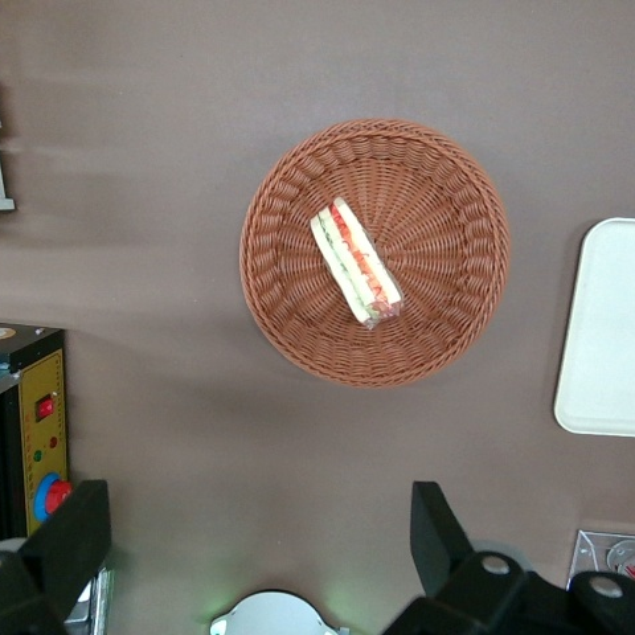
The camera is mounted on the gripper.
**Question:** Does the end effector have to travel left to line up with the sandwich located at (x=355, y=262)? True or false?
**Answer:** False.

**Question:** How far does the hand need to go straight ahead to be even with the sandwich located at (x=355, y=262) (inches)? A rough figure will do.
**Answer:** 15 inches.

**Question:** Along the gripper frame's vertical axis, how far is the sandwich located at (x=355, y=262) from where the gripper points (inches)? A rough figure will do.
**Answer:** 2 inches up.

